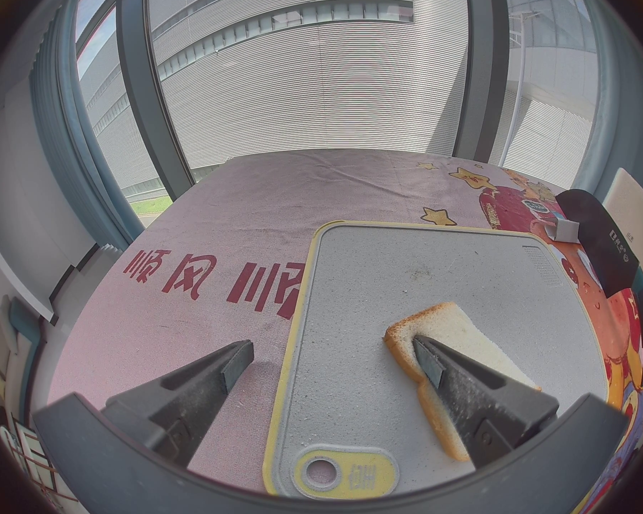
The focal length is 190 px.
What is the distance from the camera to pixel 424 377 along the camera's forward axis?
7.1 centimetres

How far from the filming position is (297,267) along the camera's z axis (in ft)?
0.464

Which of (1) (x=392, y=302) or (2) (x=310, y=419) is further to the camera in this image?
(1) (x=392, y=302)

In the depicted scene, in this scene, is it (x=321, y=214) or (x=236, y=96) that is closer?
(x=321, y=214)

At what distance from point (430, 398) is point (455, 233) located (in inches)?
5.56

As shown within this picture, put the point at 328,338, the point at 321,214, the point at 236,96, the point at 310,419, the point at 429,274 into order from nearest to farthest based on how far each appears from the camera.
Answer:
the point at 310,419 < the point at 328,338 < the point at 429,274 < the point at 321,214 < the point at 236,96

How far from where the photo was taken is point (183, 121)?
0.684m

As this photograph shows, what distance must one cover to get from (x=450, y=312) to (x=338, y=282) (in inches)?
2.78

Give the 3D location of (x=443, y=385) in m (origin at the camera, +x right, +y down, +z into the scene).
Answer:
(0.053, 0.057, 0.064)

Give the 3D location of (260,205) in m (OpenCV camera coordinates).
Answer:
(-0.073, -0.062, 0.215)

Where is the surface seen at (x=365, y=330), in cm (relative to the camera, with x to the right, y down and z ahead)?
(2.4, 4.1, 9.9)

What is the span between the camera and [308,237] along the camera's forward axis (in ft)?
0.540

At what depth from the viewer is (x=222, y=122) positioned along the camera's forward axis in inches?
26.50

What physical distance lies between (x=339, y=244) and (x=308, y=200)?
87 millimetres

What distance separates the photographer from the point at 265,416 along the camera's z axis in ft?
0.244

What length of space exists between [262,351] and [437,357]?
91 mm

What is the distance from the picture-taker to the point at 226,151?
0.781 meters

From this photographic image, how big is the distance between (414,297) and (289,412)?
0.095m

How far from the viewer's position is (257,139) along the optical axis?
27.92 inches

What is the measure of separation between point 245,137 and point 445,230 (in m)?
0.882

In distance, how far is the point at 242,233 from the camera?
0.179 m

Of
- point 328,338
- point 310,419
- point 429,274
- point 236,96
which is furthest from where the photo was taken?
point 236,96

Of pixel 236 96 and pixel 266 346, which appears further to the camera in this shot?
pixel 236 96
